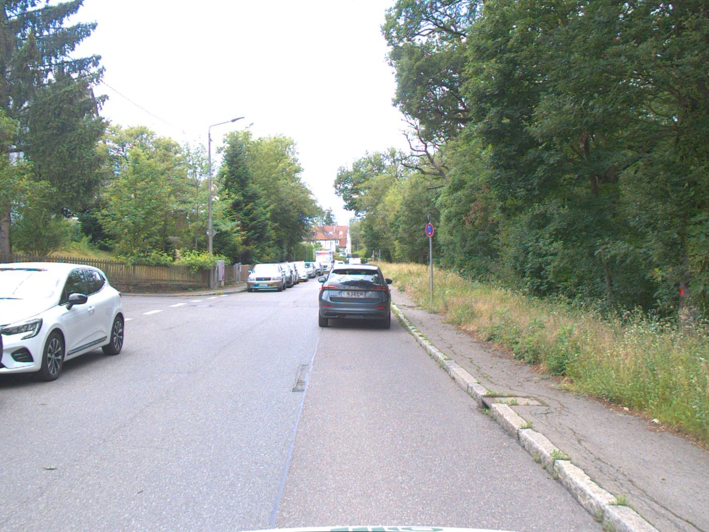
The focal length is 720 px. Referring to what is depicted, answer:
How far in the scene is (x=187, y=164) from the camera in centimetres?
3629

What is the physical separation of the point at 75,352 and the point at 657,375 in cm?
735

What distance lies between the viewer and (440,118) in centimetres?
3174

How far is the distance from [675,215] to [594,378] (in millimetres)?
5799

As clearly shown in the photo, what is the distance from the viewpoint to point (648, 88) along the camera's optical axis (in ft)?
38.2

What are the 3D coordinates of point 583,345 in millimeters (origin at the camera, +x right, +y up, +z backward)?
(2952, -976, -9266)

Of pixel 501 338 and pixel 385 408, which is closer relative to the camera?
pixel 385 408

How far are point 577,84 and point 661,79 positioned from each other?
75.1 inches

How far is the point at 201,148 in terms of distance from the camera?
36.2m

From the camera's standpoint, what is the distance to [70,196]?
26.5 metres

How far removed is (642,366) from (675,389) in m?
1.76

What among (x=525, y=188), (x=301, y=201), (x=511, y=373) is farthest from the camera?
(x=301, y=201)

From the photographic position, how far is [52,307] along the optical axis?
9164 mm

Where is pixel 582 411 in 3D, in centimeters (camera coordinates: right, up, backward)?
(232, -141, -727)

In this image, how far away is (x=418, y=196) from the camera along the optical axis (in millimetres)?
62136

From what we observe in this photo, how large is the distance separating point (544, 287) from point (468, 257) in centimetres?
1745

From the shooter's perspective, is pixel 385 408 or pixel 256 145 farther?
pixel 256 145

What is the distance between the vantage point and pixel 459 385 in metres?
9.32

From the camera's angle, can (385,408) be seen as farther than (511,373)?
No

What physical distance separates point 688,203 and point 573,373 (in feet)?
16.6

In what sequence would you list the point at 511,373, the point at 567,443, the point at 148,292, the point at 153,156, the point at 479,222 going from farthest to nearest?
the point at 479,222 > the point at 153,156 > the point at 148,292 > the point at 511,373 > the point at 567,443

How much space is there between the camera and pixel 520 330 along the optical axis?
12.0 metres

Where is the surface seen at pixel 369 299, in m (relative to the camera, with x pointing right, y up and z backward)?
(0.33, -0.71, -16.00)
